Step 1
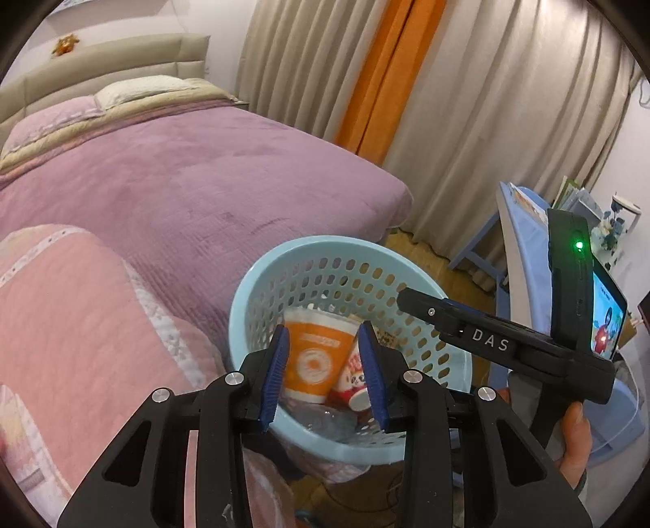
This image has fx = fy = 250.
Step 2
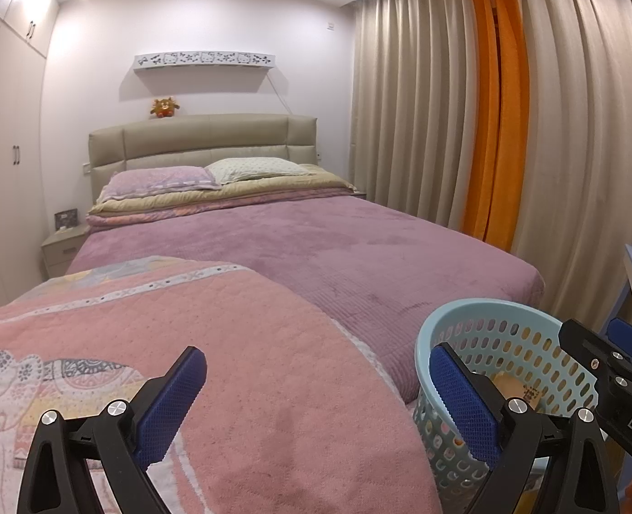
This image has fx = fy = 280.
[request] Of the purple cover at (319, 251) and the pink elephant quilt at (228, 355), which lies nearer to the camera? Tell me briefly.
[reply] I'd say the pink elephant quilt.
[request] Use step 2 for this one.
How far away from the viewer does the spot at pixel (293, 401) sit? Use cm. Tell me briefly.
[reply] 17.8 cm or so.
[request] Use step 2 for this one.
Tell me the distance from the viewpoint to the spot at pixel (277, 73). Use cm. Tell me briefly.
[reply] I'd estimate 208.4 cm.
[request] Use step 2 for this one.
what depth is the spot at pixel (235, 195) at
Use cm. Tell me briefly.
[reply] Somewhere near 153.8 cm.
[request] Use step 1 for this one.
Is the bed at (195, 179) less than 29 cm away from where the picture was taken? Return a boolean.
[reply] false
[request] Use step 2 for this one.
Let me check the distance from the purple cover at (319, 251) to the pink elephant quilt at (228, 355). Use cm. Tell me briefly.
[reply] It comes to 73.7 cm.
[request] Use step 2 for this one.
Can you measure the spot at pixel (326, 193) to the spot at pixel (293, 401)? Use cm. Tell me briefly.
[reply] Around 176.8 cm, point to point.
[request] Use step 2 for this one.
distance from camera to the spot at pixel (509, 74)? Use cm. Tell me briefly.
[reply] About 117.1 cm.
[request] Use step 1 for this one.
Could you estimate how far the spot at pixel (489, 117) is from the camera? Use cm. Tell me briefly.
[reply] Looks like 103.1 cm.
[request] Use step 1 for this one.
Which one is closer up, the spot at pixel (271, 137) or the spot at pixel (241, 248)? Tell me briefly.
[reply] The spot at pixel (241, 248) is in front.
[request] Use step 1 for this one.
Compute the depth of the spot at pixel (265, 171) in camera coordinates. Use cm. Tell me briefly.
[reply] Maybe 77.2 cm.
